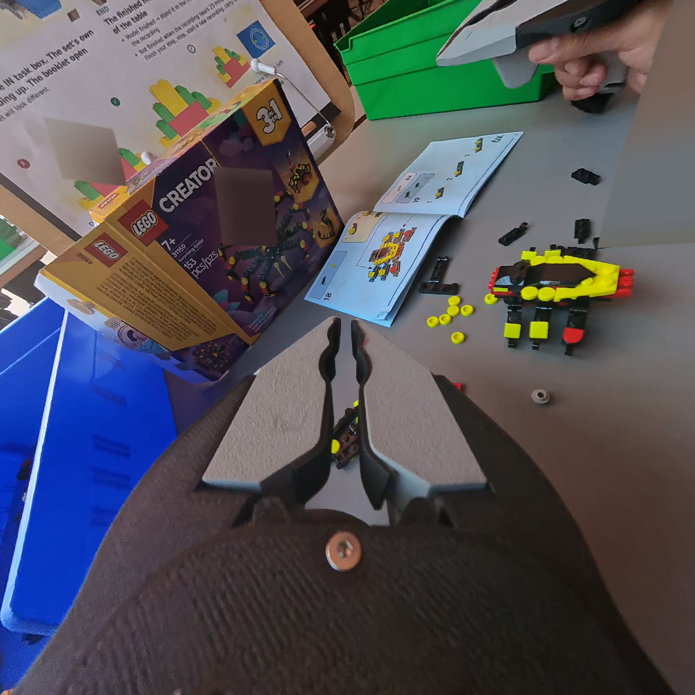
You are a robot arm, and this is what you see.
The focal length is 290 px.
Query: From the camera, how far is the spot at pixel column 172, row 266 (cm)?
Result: Its depth is about 20.7 centimetres.
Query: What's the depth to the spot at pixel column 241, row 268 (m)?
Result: About 0.242 metres from the camera.
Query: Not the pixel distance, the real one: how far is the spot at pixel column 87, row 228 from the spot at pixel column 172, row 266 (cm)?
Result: 10.6 centimetres or so.
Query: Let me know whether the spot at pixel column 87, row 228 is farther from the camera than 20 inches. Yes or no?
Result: No.
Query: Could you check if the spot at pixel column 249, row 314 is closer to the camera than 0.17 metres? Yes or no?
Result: No.
